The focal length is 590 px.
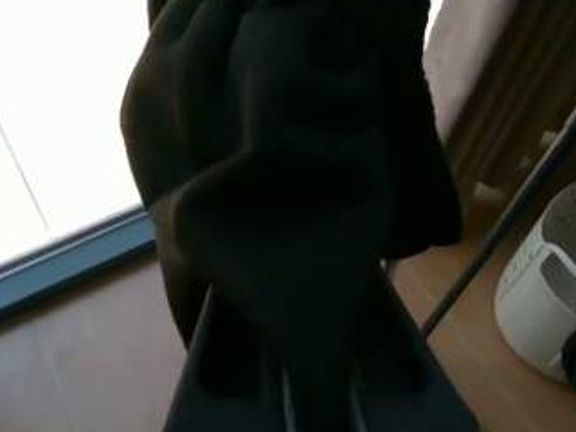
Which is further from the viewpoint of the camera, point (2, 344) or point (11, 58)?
point (2, 344)

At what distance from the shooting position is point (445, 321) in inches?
51.65

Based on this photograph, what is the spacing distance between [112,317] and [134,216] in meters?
0.253

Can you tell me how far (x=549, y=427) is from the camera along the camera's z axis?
1.225m

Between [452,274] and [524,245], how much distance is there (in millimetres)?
214

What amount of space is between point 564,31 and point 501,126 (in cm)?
23.4

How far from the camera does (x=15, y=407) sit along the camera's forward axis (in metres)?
1.138

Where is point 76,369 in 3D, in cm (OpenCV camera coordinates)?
(-44.4, 32.3, 118.5)

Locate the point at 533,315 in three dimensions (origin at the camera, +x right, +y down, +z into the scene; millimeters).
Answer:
(472, 195, 1156)

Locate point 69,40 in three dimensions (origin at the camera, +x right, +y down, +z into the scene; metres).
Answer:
(-0.366, -0.292, 0.970)

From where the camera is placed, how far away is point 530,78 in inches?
45.83

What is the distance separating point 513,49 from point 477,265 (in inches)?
15.85

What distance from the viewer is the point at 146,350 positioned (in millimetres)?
1210

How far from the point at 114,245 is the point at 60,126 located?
0.327m

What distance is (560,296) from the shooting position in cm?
108.3

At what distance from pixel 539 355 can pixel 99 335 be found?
0.909 meters

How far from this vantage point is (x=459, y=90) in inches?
43.61

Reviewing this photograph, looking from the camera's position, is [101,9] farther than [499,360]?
No

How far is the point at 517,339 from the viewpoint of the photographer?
1.221 metres

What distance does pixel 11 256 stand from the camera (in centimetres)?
128.9
